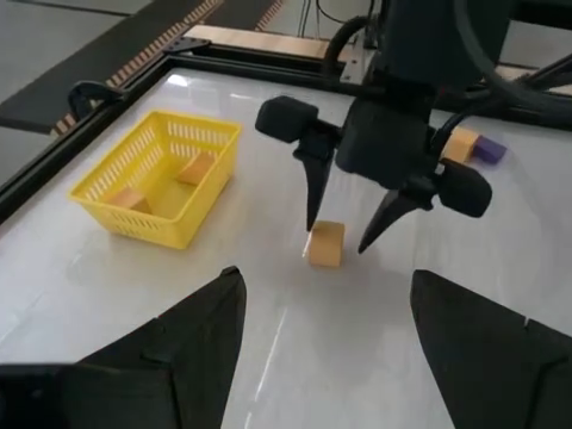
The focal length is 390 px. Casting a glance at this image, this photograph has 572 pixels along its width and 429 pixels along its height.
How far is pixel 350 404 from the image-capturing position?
0.28 meters

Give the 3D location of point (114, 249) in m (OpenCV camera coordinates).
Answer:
(-0.168, 0.035, 0.383)

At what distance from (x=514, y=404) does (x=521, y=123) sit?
1.908 feet

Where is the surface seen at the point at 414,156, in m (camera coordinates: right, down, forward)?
(0.080, -0.036, 0.238)

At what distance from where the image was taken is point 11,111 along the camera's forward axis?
2116 millimetres

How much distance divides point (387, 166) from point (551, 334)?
7.21 inches

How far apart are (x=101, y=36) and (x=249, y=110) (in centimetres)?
277.2

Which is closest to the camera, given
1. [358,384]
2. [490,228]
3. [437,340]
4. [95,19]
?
[437,340]

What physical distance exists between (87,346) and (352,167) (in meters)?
0.25

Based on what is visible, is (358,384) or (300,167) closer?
(358,384)

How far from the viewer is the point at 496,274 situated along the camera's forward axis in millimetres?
361

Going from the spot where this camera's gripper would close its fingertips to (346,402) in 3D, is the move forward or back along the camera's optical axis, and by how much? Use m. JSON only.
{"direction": "forward", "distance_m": 0.174}

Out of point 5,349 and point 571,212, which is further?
point 571,212

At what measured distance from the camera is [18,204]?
1.390 ft

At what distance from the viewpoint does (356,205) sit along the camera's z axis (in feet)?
1.40

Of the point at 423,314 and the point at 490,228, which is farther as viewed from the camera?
the point at 490,228

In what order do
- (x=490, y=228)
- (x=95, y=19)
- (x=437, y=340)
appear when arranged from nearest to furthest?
(x=437, y=340), (x=490, y=228), (x=95, y=19)

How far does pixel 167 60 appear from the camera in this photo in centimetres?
63.8

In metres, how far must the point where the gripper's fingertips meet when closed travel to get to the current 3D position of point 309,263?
0.26

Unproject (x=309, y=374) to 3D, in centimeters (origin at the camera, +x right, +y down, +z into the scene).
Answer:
(1.8, 12.5, 29.8)

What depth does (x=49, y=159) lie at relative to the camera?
0.46m

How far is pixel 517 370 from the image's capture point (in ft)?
0.20

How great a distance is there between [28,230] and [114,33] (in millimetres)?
2892

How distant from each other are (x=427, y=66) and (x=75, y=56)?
9.586 feet

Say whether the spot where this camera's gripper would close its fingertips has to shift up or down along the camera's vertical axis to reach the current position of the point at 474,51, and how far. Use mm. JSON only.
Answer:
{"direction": "up", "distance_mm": 101}

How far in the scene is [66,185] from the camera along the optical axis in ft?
1.47

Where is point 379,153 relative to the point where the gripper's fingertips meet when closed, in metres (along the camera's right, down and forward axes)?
(0.046, -0.058, 0.131)
